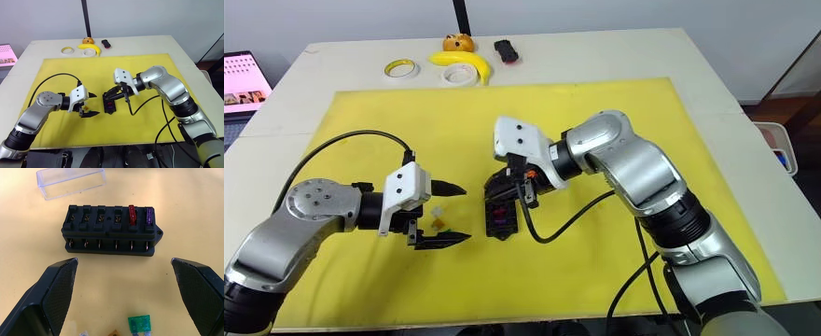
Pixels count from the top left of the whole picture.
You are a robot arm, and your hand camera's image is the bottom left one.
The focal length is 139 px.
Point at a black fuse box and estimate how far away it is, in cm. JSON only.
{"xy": [110, 234], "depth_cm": 12.5}
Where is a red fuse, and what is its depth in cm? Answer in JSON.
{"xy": [132, 215], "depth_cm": 12.5}
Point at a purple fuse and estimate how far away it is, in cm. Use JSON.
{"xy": [149, 216], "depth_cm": 12.4}
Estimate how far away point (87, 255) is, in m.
0.144
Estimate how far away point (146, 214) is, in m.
0.128
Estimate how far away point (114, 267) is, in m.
0.135
